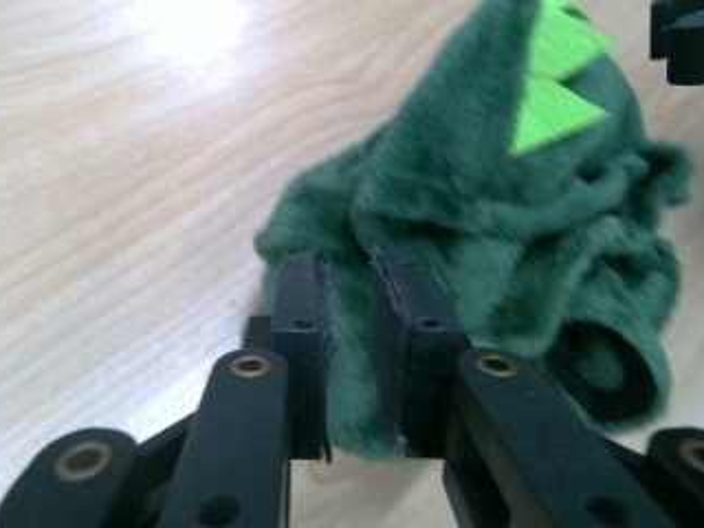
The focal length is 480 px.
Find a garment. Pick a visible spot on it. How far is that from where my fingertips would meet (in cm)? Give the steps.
Where the fingertips would meet: pixel (337, 295), depth ≈ 11.4 cm
Garment: pixel (493, 221), depth ≈ 13.8 cm
Forward = object depth − fingertip depth = 13.8 − 11.4 = 2.4 cm
Right of the fingertips ≈ 4.7 cm
Down from the fingertips ≈ -2.0 cm
Total distance = √(forward² + right² + down²) = √(2.4² + 4.7² + (-2.0)²) = 5.6 cm
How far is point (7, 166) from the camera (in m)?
0.201
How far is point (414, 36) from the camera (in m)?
0.269
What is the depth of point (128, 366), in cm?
17.0
